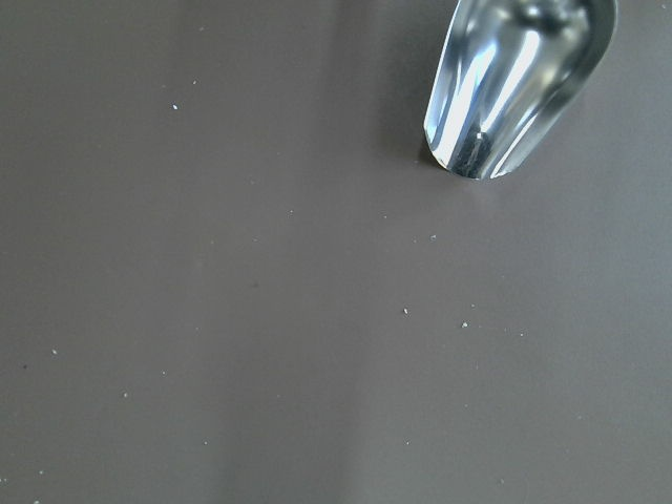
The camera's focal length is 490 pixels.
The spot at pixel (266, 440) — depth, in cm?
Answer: Estimated at 33.1 cm.
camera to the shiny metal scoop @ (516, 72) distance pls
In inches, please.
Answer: Around 12.4 in.
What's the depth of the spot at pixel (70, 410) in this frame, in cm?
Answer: About 34.6 cm.
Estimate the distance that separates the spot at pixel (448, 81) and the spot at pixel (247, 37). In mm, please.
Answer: They're about 155 mm apart.
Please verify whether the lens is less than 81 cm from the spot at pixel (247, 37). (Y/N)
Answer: Y
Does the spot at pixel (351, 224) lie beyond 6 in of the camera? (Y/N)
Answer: Y
